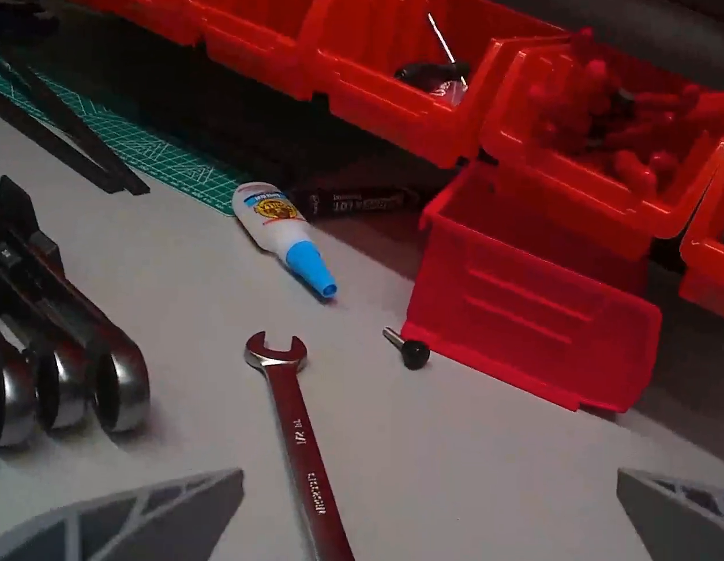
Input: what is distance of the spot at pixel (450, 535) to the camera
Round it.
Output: Depth: 21 cm.
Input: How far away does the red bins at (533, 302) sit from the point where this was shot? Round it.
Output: Looks like 26 cm.
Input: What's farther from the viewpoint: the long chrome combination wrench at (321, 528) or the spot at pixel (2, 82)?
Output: The spot at pixel (2, 82) is more distant.
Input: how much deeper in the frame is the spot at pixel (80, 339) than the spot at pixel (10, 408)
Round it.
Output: Roughly 5 cm.
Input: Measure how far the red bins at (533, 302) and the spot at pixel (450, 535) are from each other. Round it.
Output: Roughly 12 cm in a straight line.
